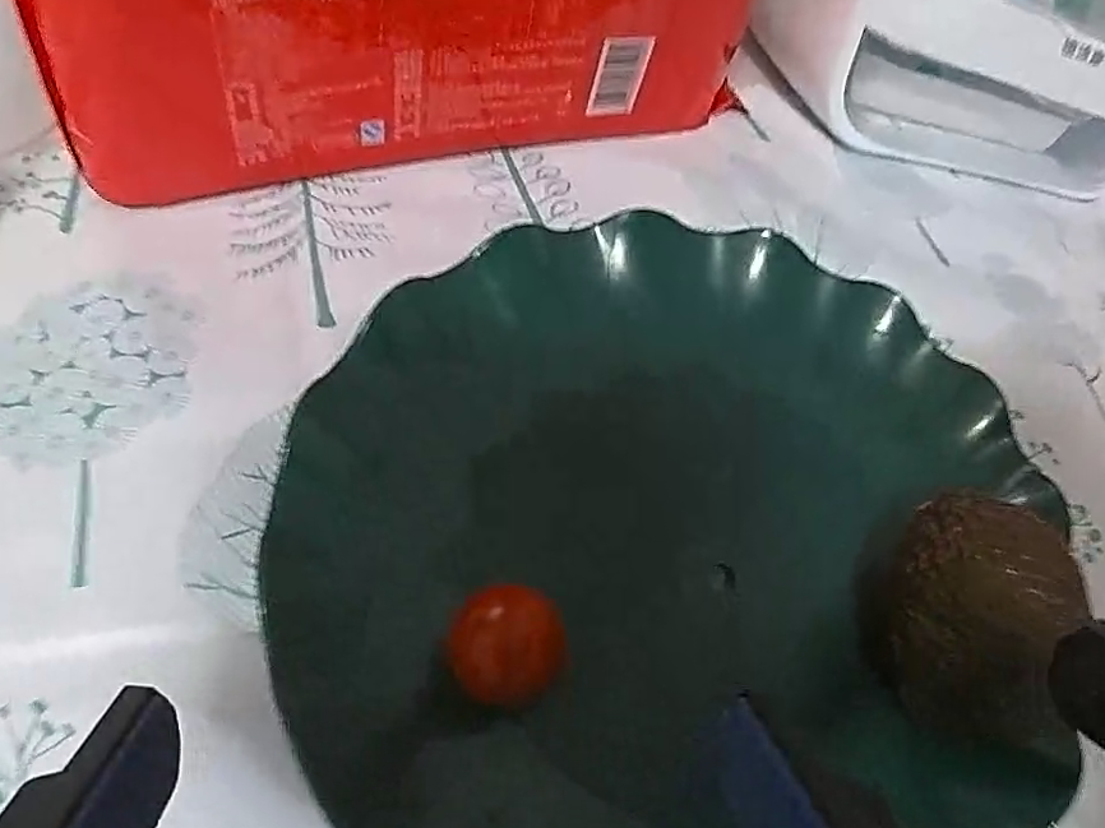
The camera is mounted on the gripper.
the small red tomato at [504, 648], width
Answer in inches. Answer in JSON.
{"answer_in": 1.1}

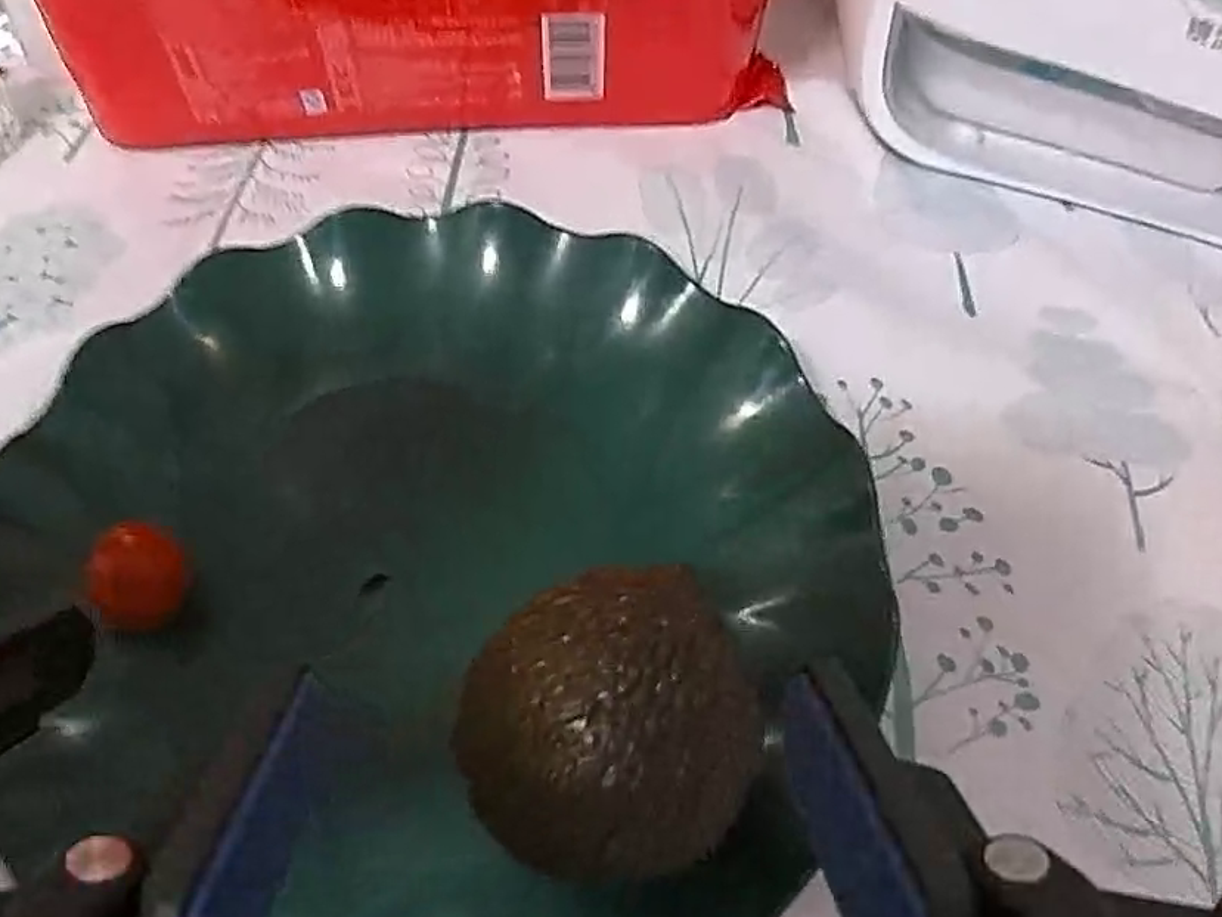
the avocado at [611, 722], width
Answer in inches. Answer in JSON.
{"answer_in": 2.2}

